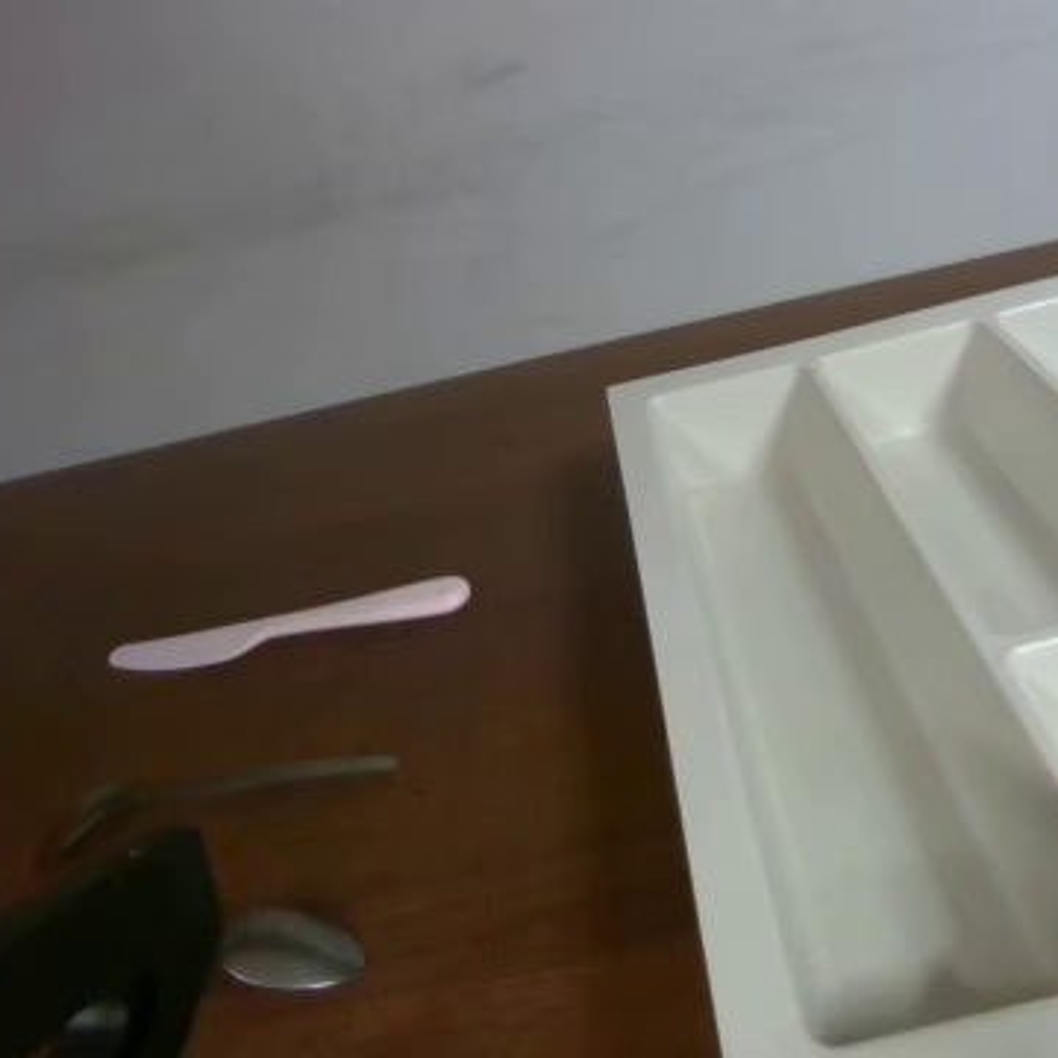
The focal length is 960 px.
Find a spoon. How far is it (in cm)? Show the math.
Position in the image: (289, 953)
Endpoints: (293, 912), (293, 988)
Span in the image = 988 - 912 = 76 px
True span ~ 2.2 cm
Distance = focal length * true span / span in the image = 960 * 2.2 / 76 = 27.8 cm
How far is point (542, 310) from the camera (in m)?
0.595
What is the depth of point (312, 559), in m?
0.469
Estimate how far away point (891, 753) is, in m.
0.307
